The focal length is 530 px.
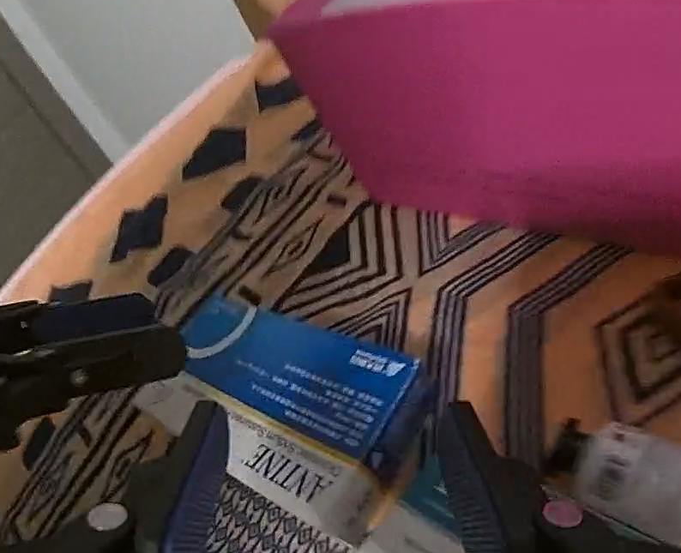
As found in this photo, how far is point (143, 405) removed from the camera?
23.6 cm

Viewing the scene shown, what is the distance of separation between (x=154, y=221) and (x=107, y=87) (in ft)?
3.177

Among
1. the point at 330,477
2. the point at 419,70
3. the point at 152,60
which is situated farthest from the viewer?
the point at 152,60

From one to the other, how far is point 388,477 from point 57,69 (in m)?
1.398

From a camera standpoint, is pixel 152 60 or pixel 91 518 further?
pixel 152 60

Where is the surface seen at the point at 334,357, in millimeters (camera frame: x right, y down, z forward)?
(-2, 27, 175)

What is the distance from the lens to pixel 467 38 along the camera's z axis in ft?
0.481

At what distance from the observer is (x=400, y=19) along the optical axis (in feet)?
0.508

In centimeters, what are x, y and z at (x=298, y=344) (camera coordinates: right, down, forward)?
(-1.5, 2.4, 18.6)

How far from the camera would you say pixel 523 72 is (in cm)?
14.5

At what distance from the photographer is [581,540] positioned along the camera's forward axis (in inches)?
2.64

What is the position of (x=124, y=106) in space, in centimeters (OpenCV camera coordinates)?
(-51.6, -41.0, 114.8)

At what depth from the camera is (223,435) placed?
0.355ft

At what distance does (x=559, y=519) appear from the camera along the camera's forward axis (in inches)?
2.86

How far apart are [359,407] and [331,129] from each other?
0.129 meters

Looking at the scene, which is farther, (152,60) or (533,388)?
(152,60)

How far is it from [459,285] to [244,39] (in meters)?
0.614

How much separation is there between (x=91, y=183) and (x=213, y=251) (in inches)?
48.58

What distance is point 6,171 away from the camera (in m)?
1.146

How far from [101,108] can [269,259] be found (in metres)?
1.227

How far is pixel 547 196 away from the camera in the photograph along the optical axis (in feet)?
0.612

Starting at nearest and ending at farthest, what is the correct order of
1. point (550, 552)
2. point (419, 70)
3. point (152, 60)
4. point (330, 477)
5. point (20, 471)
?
point (550, 552) < point (330, 477) < point (419, 70) < point (20, 471) < point (152, 60)

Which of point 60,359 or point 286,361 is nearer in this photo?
point 60,359
